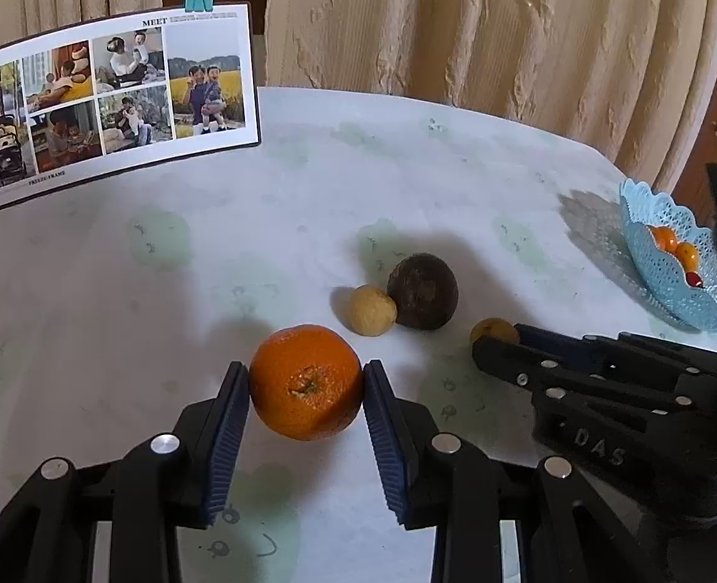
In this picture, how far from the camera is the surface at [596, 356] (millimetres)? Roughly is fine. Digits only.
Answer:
163
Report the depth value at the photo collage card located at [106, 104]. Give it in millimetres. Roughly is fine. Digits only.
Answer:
241
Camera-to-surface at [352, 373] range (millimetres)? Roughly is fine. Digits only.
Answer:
117
